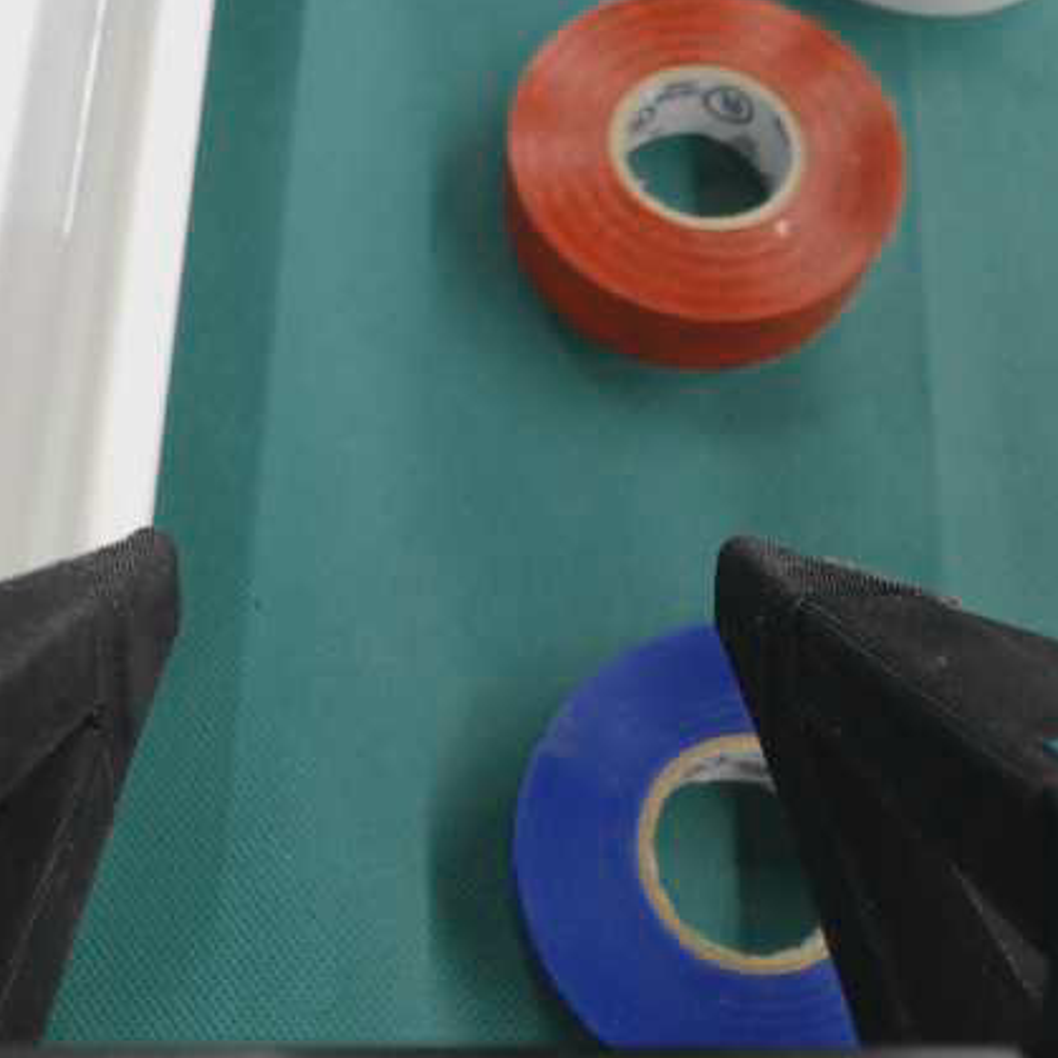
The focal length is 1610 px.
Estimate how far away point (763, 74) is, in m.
0.305
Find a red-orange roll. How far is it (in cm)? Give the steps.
Location: (680, 289)
Opposite edges: (508, 179), (902, 179)
Size in pixels = 902 - 508 = 394 px
Real size ≈ 7.3 cm
Distance from the camera = focal length * real size / size in pixels = 1610 * 7.3 / 394 = 29.8 cm
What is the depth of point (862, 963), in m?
0.133
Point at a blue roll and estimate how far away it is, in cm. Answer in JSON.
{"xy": [657, 723], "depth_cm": 25.5}
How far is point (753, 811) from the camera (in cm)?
26.8
